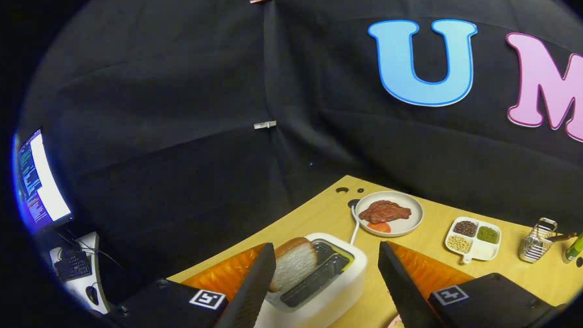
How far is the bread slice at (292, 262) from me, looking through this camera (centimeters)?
24.2 cm
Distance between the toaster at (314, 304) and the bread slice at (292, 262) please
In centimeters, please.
7.2 cm
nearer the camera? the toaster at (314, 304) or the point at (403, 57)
the toaster at (314, 304)
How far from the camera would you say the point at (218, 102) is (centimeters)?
77.7 cm
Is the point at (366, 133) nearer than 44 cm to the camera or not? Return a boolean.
false
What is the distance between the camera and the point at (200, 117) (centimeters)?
74.7 cm
